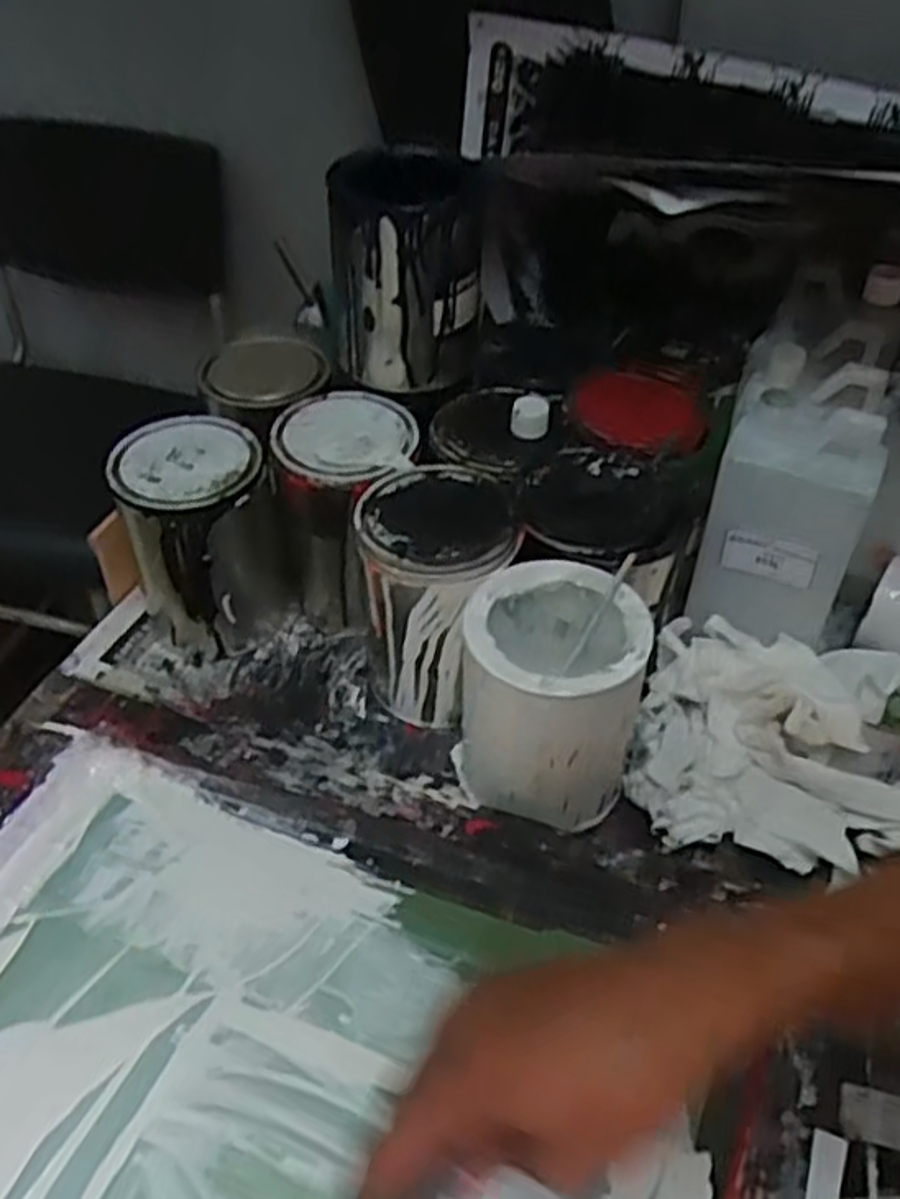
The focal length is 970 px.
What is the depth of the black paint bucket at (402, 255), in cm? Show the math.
Edges: (396, 147), (406, 394)
True size ≈ 18.3 cm
Size in the image = √((406 − 396)² + (394 − 147)²) = 247 px
Distance from the camera = focal length × true size / size in the image = 970 × 18.3 / 247 = 71.9 cm
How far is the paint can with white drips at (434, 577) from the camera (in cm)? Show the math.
Edges: (487, 475), (396, 720)
True size ≈ 18.2 cm
Size in the image = √((487 − 396)² + (720 − 475)²) = 261 px
Distance from the camera = focal length × true size / size in the image = 970 × 18.2 / 261 = 67.6 cm
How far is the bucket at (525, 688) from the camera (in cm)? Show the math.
Edges: (557, 559), (557, 830)
True size ≈ 17.4 cm
Size in the image = 830 − 559 = 271 px
Distance from the camera = focal length × true size / size in the image = 970 × 17.4 / 271 = 62.3 cm
